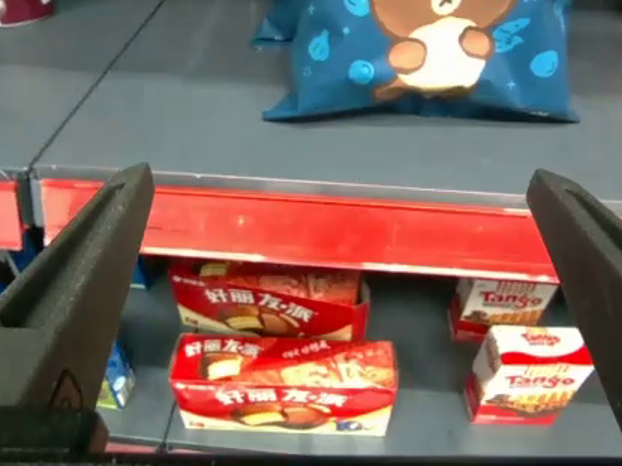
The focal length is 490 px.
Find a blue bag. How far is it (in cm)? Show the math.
Pixel: (433, 2)
Opposite edges: (297, 22), (567, 23)
Apparent size = sqrt((567 - 297)^2 + (23 - 22)^2) = 270 px
Physical size ≈ 16.5 cm
Distance = focal length * physical size / apparent size = 490 * 16.5 / 270 = 29.9 cm
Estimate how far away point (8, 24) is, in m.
0.427
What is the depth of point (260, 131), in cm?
31.7
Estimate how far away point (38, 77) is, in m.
0.371
